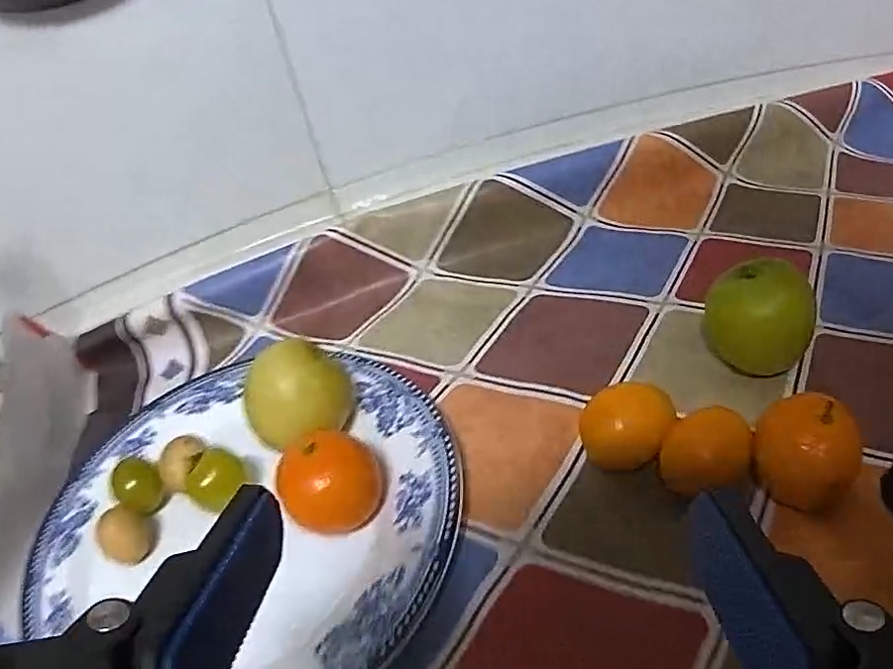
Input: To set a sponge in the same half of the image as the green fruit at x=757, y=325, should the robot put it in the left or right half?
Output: right
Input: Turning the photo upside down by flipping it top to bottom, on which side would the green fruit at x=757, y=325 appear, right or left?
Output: right
